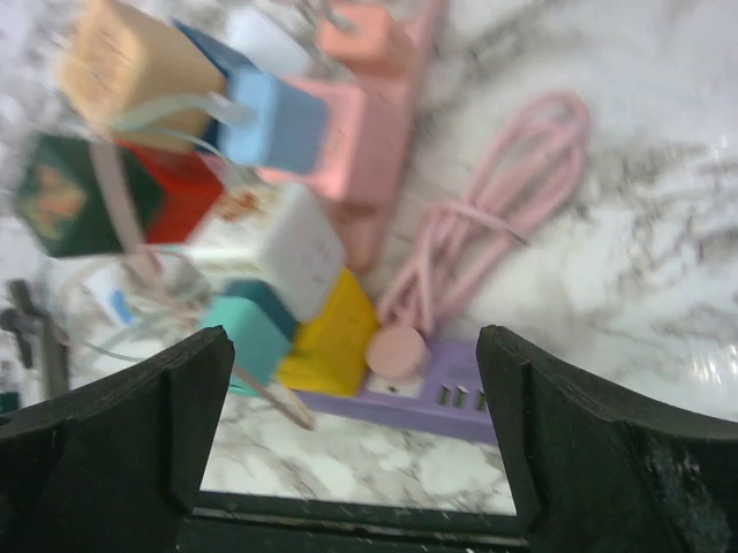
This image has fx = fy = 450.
Q1. How far back from the lens is the surface at (607, 235) in meters? Leave out the unit.
A1. 0.262

Q2. The surface at (516, 145) from the surface at (694, 432), distance in meters? Leave out the unit.
A2. 0.246

Q3. So how far is the surface at (345, 312) from the surface at (607, 235) in meters? Leave out the unit.
A3. 0.159

Q4. How much more distant from the viewpoint is the surface at (345, 312) than the surface at (98, 460) in meters? Leave out the unit.
A4. 0.187

Q5. Estimate depth: the surface at (516, 145). Use meters. Leave out the unit.
A5. 0.280

